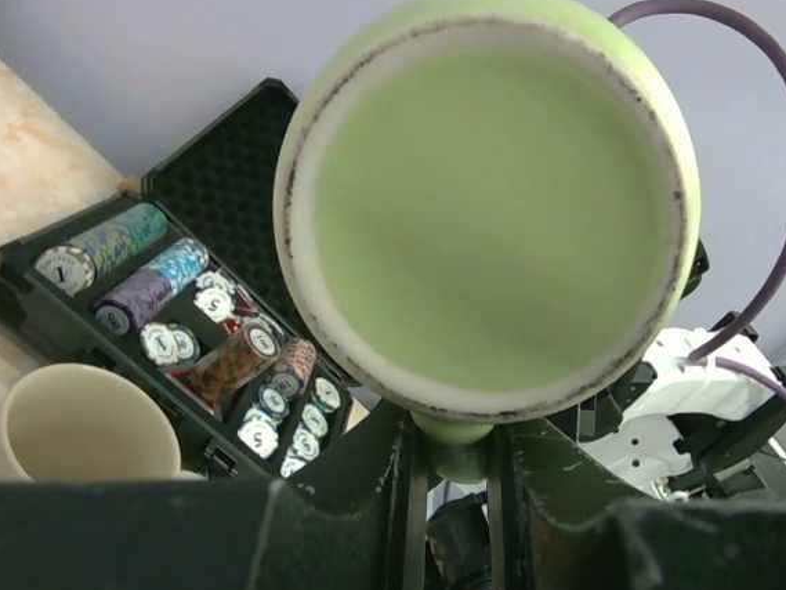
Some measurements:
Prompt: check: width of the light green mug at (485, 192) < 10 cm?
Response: Yes

